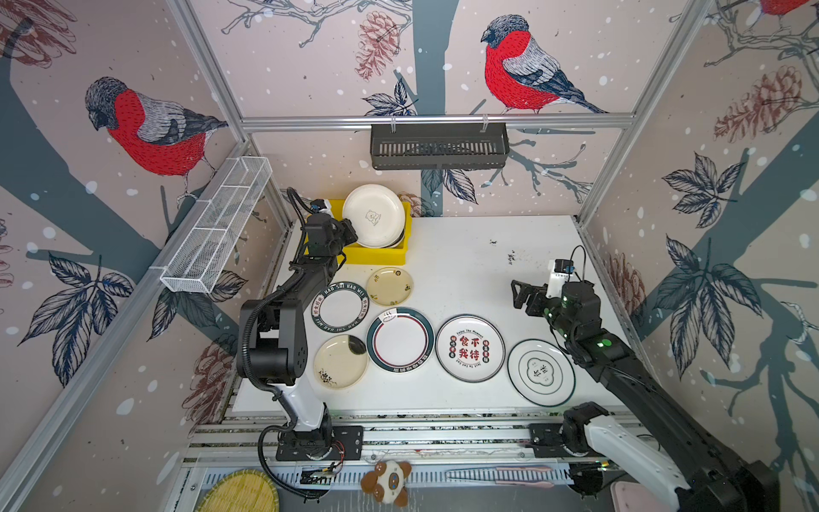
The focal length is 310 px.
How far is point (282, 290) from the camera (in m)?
0.541
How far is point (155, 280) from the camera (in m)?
0.627
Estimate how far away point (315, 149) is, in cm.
105.1
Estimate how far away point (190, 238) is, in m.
0.714
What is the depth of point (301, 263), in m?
0.695
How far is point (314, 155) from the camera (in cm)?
108.2
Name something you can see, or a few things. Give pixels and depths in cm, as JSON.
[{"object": "black hanging basket", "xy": [440, 146], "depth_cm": 108.6}, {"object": "white wire mesh basket", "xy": [222, 215], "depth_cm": 82.7}]
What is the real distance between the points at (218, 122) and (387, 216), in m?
0.556
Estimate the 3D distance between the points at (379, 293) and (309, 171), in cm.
51.0
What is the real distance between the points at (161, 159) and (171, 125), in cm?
10.1
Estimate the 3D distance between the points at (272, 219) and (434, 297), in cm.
70.5
